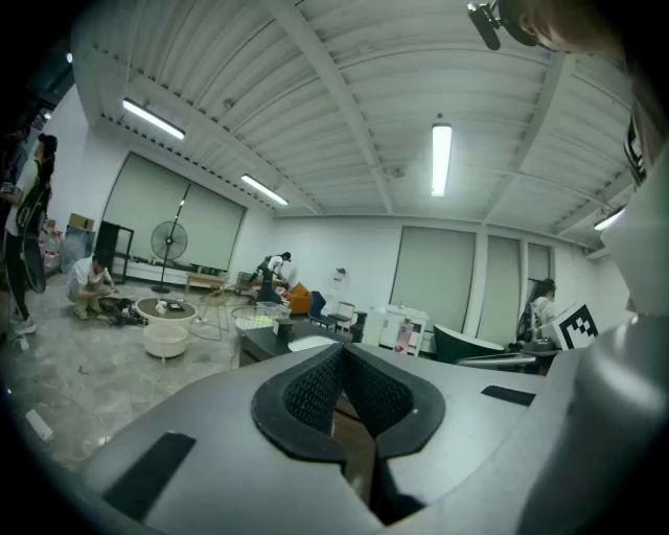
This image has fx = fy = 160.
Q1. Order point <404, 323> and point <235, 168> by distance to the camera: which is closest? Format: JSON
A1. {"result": "point <404, 323>"}

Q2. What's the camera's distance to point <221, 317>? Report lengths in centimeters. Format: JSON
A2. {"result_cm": 227}

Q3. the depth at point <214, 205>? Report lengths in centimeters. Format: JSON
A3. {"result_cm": 343}

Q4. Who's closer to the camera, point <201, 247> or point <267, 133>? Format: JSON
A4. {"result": "point <267, 133>"}

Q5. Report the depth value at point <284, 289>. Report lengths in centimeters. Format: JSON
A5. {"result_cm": 406}

